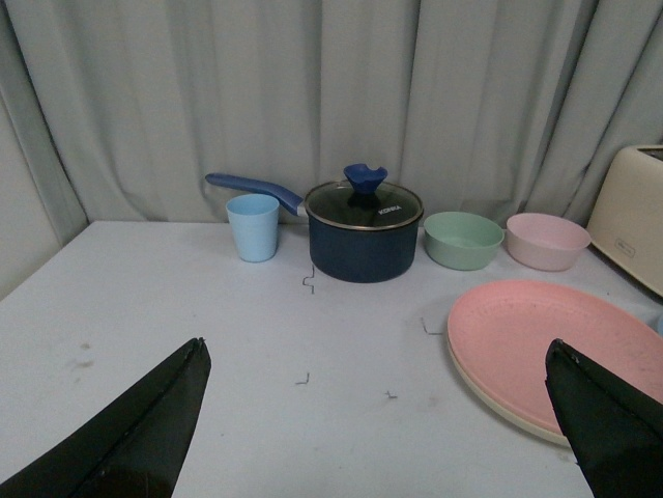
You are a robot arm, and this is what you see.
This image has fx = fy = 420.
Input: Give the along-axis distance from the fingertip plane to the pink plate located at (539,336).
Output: 29 centimeters
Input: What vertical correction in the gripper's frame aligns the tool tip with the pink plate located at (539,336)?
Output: down by 25 centimeters
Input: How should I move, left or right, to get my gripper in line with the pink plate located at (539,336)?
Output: right
